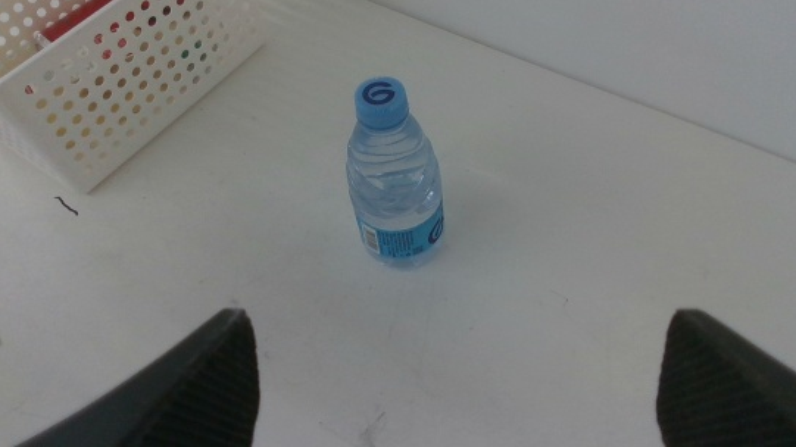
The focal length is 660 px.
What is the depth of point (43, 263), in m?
0.529
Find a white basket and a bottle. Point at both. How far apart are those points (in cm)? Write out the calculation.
White basket: at (77, 100), depth ≈ 50.7 cm
Bottle: at (395, 177), depth ≈ 42.4 cm
Difference across the image ≈ 25.1 cm
Depth difference = 50.7 - 42.4 = 8.3 cm
Total distance = √(difference across the image² + depth difference²) = √(25.1² + 8.3²) = 26.4 cm
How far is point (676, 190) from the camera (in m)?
0.553
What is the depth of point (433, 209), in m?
0.465
